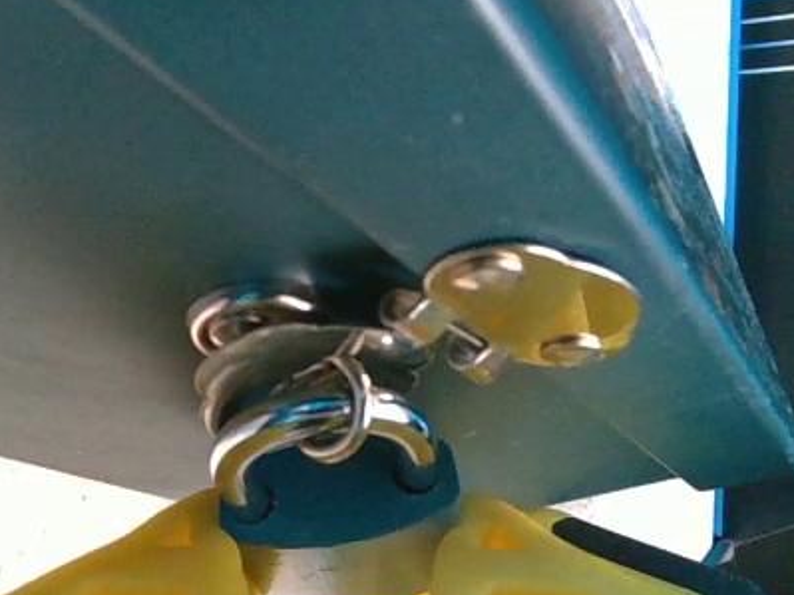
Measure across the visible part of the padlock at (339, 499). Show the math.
Physical size ≈ 2.5 cm
Edge pixels: (219, 518), (457, 481)
Size in the image = √((457 − 219)² + (518 − 481)²) = 241 px
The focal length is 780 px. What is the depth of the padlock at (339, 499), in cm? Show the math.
Distance = focal length × physical size / size in the image = 780 × 2.5 / 241 = 8.1 cm
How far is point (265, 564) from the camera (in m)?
0.074
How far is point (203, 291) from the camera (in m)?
0.078
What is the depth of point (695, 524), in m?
0.559
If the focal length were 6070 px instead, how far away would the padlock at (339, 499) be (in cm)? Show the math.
Distance = focal length × physical size / size in the image = 6070 × 2.5 / 241 = 63.0 cm
